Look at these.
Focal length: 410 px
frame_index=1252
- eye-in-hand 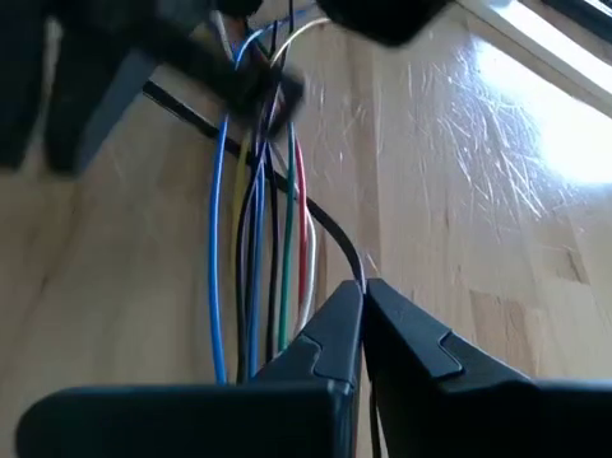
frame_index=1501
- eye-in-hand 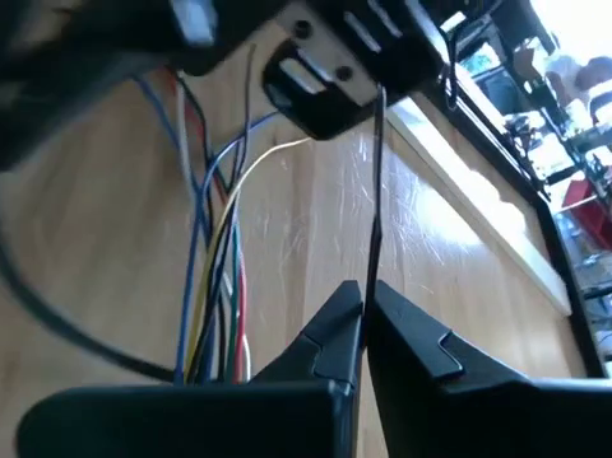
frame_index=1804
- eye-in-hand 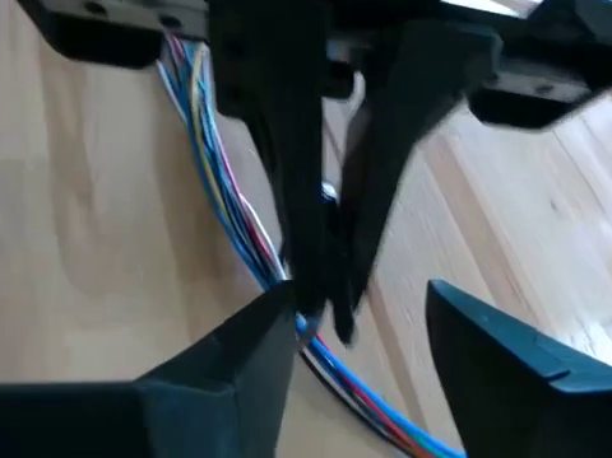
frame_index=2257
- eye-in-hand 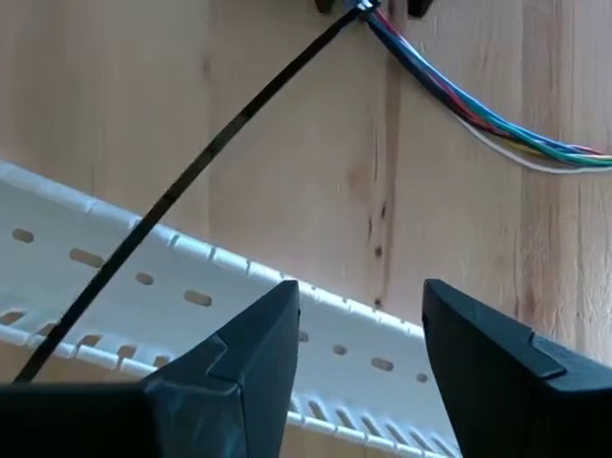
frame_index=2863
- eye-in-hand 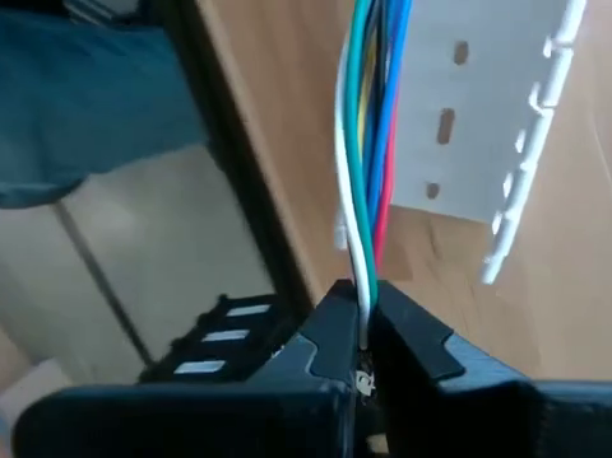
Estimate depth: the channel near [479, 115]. About 144 mm
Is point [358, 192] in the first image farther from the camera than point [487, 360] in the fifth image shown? Yes
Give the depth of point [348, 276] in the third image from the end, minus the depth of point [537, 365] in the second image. -274 mm
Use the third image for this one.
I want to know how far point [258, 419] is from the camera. About 66 mm
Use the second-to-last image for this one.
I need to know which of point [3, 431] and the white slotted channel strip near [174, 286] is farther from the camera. The white slotted channel strip near [174, 286]
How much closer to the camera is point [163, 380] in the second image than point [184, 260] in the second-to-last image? 44 mm
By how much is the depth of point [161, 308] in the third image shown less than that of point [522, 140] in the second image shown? 438 mm
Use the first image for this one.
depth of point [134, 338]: About 114 mm
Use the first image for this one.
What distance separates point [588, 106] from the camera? About 326 mm
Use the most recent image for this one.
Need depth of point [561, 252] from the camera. About 153 mm
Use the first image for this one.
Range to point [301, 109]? About 186 mm
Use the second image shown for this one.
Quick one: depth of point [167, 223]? About 173 mm
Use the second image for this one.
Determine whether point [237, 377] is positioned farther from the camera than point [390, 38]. Yes
